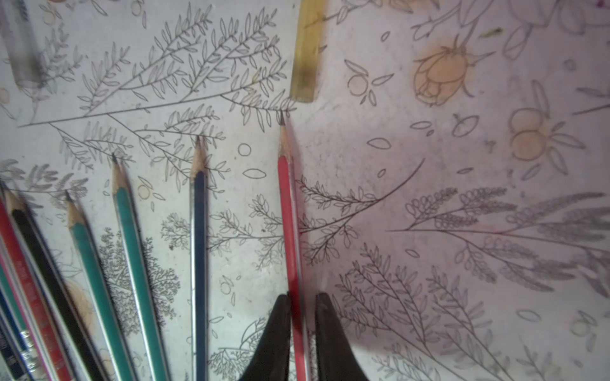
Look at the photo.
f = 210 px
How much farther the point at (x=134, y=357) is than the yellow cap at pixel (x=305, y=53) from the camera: 42 millimeters.
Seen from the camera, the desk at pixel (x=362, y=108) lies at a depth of 88 millimeters.
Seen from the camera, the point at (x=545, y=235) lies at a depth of 81 millimeters.
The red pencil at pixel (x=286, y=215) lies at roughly 96 millimeters from the camera.
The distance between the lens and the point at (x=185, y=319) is 119 millimeters.
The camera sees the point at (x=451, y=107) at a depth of 82 millimeters.
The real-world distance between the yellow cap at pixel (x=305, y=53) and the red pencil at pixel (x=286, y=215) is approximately 64 millimeters.
